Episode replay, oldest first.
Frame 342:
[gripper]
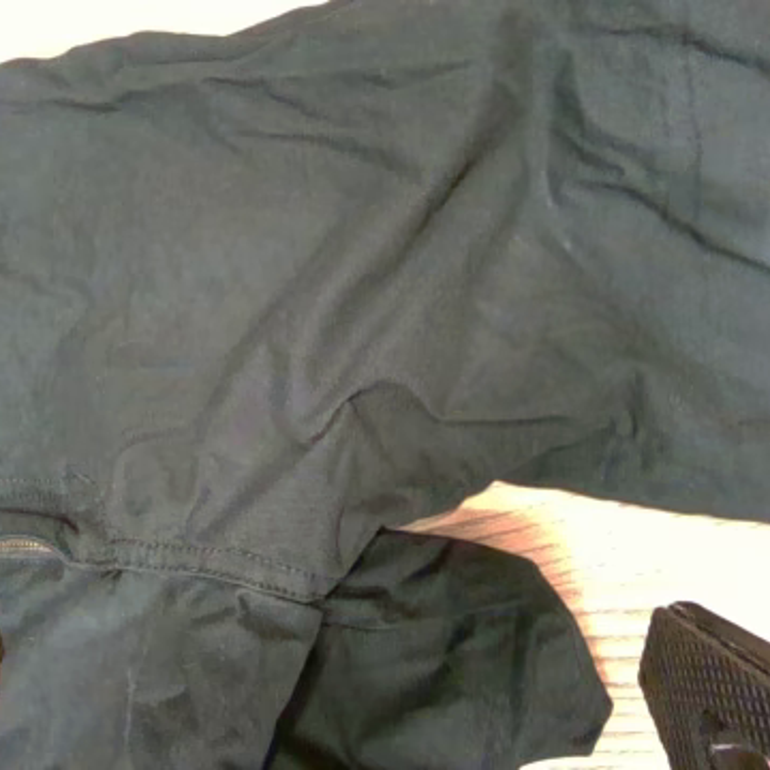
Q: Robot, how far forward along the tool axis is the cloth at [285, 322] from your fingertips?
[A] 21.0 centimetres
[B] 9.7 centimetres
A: A
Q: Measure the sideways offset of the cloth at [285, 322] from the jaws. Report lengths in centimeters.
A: 1.7 centimetres left
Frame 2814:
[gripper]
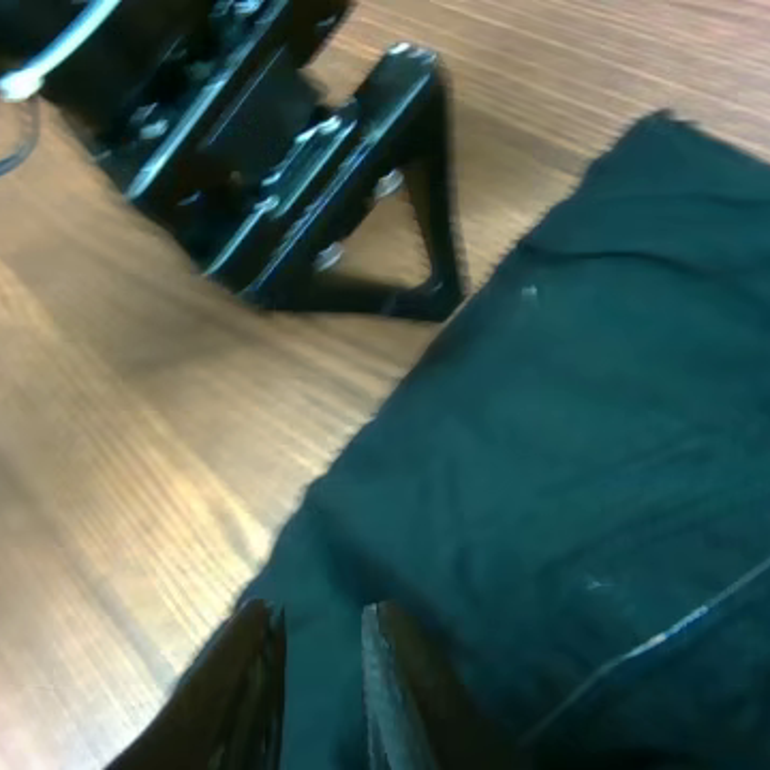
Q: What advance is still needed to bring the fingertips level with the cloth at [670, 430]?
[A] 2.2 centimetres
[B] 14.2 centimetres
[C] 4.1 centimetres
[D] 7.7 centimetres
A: B
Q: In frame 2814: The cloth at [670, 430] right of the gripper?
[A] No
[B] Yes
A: B
